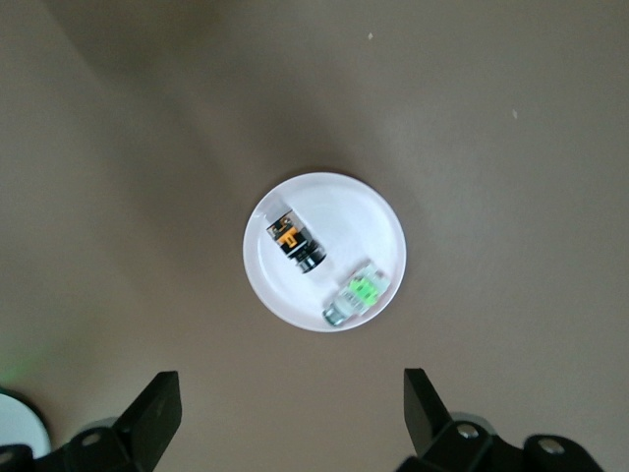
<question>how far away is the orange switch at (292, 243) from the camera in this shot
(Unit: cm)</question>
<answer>40.9cm.</answer>
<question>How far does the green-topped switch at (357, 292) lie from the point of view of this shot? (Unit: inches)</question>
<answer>16.6in.</answer>
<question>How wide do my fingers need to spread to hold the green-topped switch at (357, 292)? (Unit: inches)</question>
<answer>1.5in.</answer>
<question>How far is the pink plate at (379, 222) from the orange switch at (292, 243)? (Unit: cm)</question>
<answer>9.9cm.</answer>
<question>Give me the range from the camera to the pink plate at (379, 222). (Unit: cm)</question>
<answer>41.9cm.</answer>
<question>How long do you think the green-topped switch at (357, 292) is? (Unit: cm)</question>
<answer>8.1cm.</answer>
